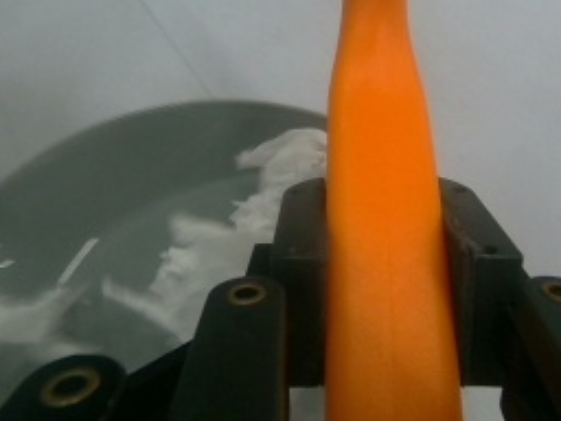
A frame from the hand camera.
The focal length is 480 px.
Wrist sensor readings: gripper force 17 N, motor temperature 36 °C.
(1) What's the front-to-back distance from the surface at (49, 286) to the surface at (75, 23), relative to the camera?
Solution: Approximately 3.7 in.
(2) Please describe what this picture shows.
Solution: A dark gripper holds an orange handle-like object in front of a gray plate with crumpled white material on it, on a pale surface.
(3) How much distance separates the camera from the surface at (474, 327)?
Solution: Approximately 3.0 in.
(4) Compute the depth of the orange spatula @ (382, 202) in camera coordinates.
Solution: Approximately 3.6 in.
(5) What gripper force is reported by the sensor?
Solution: 17 N
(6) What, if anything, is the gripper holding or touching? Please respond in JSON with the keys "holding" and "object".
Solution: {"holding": true, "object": "orange handle-like object"}
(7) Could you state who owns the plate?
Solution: The photo does not show who owns the plate.
